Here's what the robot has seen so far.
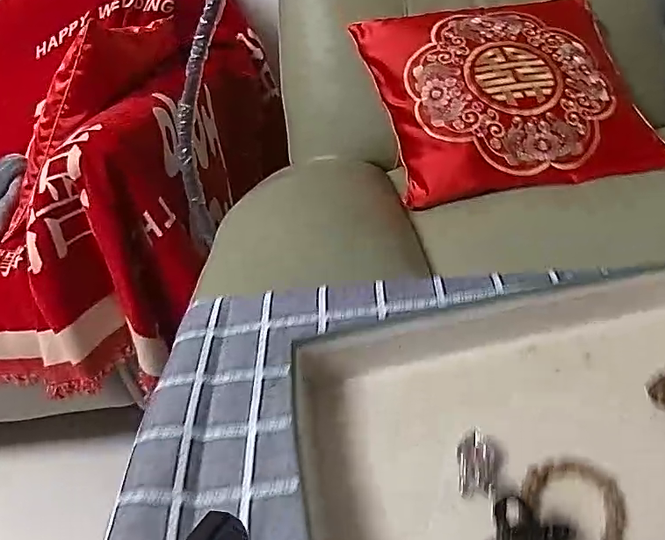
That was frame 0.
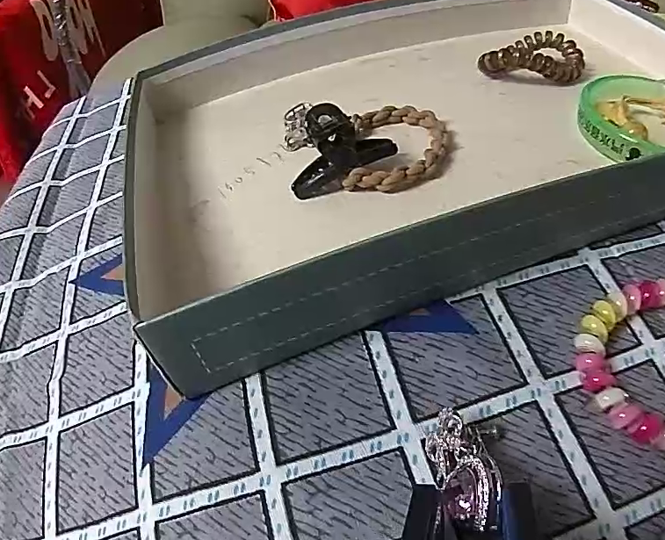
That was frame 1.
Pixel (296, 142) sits 244 millimeters from the camera.
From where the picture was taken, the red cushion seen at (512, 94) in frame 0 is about 717 millimeters away.
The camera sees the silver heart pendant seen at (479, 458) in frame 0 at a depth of 232 millimeters.
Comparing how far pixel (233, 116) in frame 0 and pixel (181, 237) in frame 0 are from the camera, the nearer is pixel (181, 237) in frame 0.
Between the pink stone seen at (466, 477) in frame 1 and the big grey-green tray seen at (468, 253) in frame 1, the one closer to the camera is the pink stone.
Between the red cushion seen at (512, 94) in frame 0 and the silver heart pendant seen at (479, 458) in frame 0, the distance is 621 millimeters.
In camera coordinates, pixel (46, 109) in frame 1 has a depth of 659 millimeters.
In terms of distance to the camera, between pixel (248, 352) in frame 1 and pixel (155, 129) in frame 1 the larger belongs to pixel (155, 129) in frame 1.
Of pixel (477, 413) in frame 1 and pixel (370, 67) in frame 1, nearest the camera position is pixel (477, 413) in frame 1.
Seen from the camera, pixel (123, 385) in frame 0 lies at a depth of 903 millimeters.
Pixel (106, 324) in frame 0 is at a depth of 757 millimeters.
